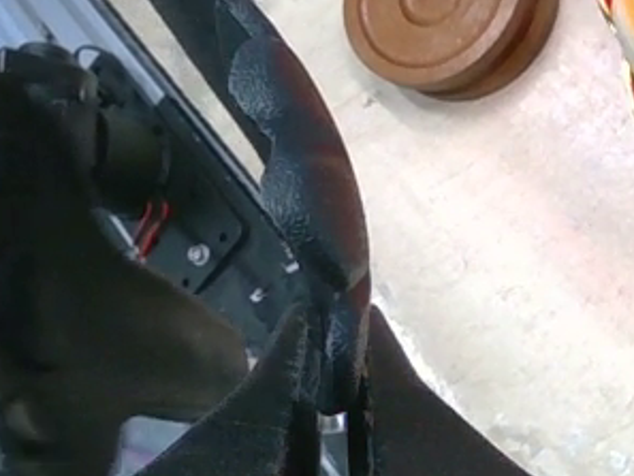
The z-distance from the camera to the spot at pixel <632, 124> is 18.3 in.
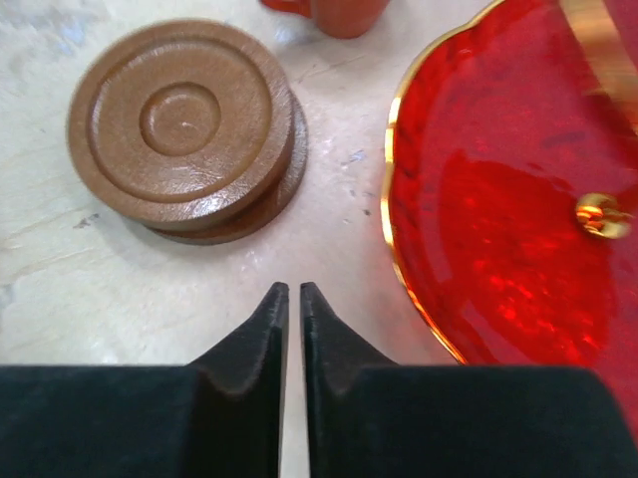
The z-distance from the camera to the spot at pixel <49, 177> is 9.2 in.
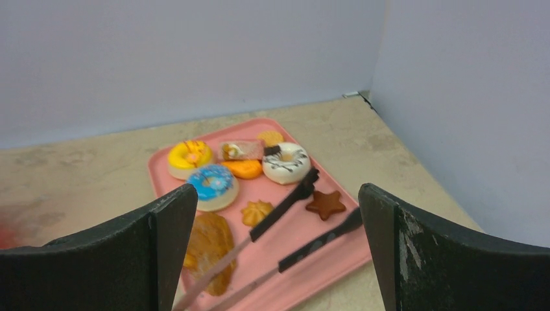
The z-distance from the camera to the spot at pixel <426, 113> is 17.9 in.
